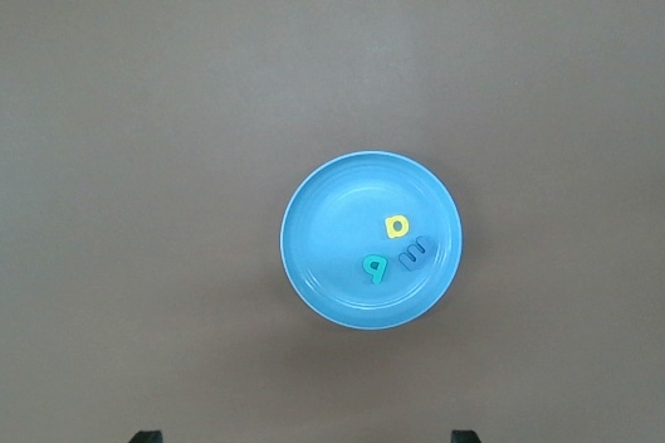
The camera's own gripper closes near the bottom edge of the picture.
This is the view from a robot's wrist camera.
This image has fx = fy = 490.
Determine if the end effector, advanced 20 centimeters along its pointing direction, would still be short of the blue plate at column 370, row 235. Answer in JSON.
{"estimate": true}
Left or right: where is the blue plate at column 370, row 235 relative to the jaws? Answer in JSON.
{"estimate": "right"}
